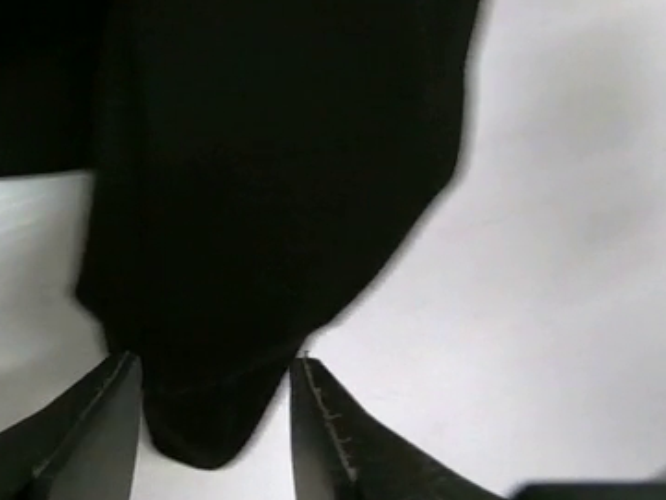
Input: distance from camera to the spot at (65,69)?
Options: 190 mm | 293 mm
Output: 190 mm
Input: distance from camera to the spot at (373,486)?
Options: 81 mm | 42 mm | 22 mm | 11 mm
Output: 81 mm
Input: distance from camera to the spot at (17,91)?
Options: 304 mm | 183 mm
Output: 183 mm
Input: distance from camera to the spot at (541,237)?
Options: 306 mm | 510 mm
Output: 306 mm
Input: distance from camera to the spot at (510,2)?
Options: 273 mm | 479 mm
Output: 273 mm
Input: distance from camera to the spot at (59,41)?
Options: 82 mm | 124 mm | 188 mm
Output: 188 mm
